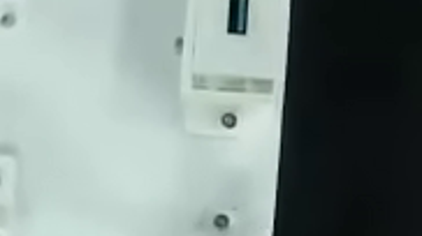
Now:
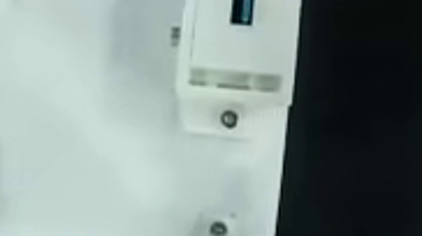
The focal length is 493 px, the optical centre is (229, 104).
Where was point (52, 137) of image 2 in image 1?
[69, 140]
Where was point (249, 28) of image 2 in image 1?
[244, 38]
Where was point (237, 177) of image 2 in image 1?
[237, 172]
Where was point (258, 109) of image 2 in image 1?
[254, 111]
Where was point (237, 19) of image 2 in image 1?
[233, 29]
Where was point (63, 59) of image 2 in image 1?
[78, 69]
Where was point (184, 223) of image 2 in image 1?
[189, 216]
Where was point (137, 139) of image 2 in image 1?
[147, 141]
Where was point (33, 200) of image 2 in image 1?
[52, 198]
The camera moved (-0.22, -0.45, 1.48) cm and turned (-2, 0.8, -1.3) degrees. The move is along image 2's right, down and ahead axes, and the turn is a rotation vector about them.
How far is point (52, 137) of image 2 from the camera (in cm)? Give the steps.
Match in image 1: (69, 140)
Lens distortion: too large to triangulate
Depth by eye ≈ 13.3 cm
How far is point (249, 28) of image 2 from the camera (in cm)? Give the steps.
Match in image 1: (244, 38)
Lens distortion: small
Corrected for the turn = (244, 38) rotated by (2, -0.8, 1.3) degrees = (239, 21)
Shift in x = 239 − 249 = -10 px
Pixels from centre = 239 − 229 = 10 px
Depth = (focal length × move right − pixels from centre × move ahead) ÷ shift = (493 × (-0.22) − 10 × 1.48) ÷ (-10) = (-108.46 − 14.8) ÷ (-10) = -123.26 ÷ (-10) = 12.3 cm
